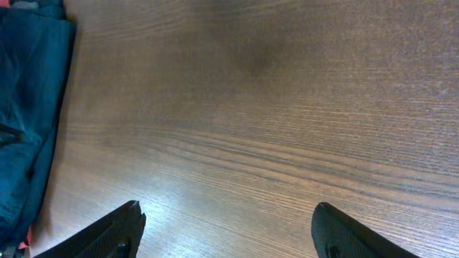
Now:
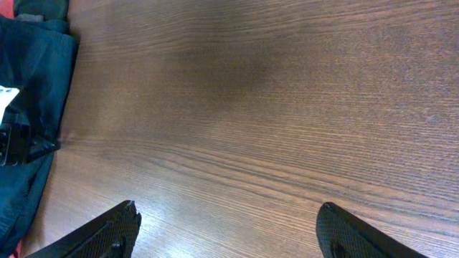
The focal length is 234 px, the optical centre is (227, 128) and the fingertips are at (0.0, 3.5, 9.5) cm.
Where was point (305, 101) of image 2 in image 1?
[309, 79]
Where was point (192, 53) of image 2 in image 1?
[192, 35]
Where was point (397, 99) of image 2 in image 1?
[408, 73]
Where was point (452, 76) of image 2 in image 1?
out of view
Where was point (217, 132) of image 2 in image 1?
[219, 116]
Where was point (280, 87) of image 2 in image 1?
[283, 67]
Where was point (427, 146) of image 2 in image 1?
[439, 122]
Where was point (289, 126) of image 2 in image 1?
[293, 106]
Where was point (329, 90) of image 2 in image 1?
[335, 67]
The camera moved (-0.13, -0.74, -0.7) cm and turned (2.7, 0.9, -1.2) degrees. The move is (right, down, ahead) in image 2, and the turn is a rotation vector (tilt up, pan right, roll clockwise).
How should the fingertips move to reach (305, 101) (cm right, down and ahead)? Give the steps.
In image 1: (309, 79)
Lens distortion: small
Without the rotation = (309, 79) rotated by (-2.7, -0.9, 1.2) degrees = (305, 92)
Shift in y = 92 - 101 = -9 px, too small to triangulate
Estimated depth ≈ 23.4 cm
Right of the camera = (x - centre x) · depth / focal length = (305 - 227) · 23.4 / 234 = 7.8 cm
Down from the camera = (y - centre y) · depth / focal length = (101 - 128) · 23.4 / 234 = -2.7 cm
From the fingertips = (right, down, depth) - fingertips = (7.8, -2.7, 23.4) - (0.0, 3.5, 9.5) = (7.8, -6.2, 13.9) cm
Is that point where the fingertips would close? no
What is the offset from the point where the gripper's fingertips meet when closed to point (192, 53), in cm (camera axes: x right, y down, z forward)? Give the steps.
In image 1: (192, 35)
Lens distortion: small
Without the rotation = (192, 35) rotated by (-2.7, -0.9, 1.2) degrees = (191, 47)
Shift in y = 47 - 53 = -6 px, too small to triangulate
Estimated depth ≈ 31.3 cm
Right of the camera = (x - centre x) · depth / focal length = (192 - 227) · 31.3 / 234 = -4.7 cm
Down from the camera = (y - centre y) · depth / focal length = (53 - 128) · 31.3 / 234 = -10.0 cm
From the fingertips = (right, down, depth) - fingertips = (-4.7, -10.0, 31.3) - (0.0, 3.5, 9.5) = (-4.7, -13.5, 21.8) cm
Is that point where the fingertips would close? no
